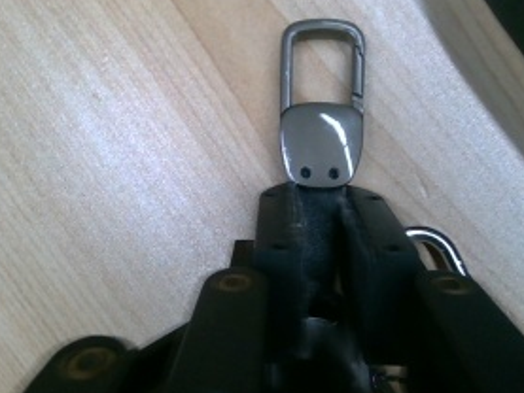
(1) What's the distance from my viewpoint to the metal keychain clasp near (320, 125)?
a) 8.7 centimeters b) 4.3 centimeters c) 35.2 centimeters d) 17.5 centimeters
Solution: a)
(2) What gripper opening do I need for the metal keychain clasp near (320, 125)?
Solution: 2.1 centimeters.
